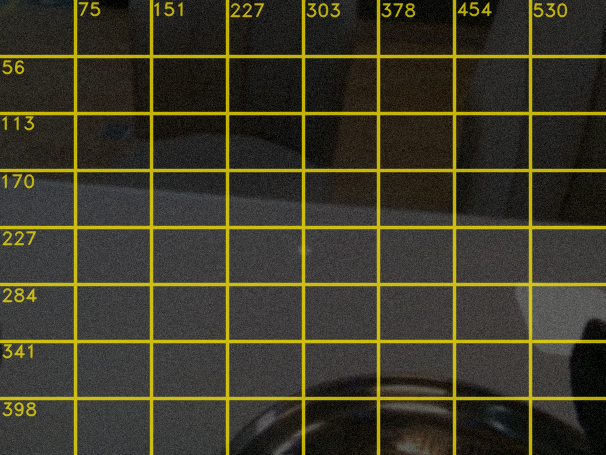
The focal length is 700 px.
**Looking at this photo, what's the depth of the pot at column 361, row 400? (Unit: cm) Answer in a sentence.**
The distance between the lens and the pot at column 361, row 400 is 37.9 cm.

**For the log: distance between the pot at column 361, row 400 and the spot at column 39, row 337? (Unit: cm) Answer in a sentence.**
The real-world distance between the pot at column 361, row 400 and the spot at column 39, row 337 is approximately 33.4 cm.

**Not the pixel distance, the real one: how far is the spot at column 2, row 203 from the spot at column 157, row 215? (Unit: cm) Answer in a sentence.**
The distance from the spot at column 2, row 203 to the spot at column 157, row 215 is 18.0 cm.

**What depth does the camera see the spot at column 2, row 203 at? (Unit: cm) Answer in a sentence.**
The range from the camera to the spot at column 2, row 203 is 75.9 cm.

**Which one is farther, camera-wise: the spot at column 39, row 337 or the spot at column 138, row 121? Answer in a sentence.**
Out of the spot at column 39, row 337 and the spot at column 138, row 121, the one further from the camera is the spot at column 138, row 121.

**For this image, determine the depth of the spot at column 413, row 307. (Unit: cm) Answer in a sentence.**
In this image, the depth of the spot at column 413, row 307 is roughly 67.3 cm.

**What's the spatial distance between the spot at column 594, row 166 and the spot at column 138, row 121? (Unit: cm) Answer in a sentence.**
The estimated distance from the spot at column 138, row 121 to the spot at column 594, row 166 is 91.0 cm.

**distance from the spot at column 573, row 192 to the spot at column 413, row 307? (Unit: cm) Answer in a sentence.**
The distance from the spot at column 573, row 192 to the spot at column 413, row 307 is 71.1 cm.

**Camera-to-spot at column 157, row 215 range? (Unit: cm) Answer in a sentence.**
From the viewpoint of this photo, the spot at column 157, row 215 is 76.5 cm away.

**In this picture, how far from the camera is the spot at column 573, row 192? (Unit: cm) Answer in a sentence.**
Looking through the camera, the spot at column 573, row 192 is about 126.7 cm away.

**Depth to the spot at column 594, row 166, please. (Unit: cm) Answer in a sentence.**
The spot at column 594, row 166 is at a depth of 123.7 cm.

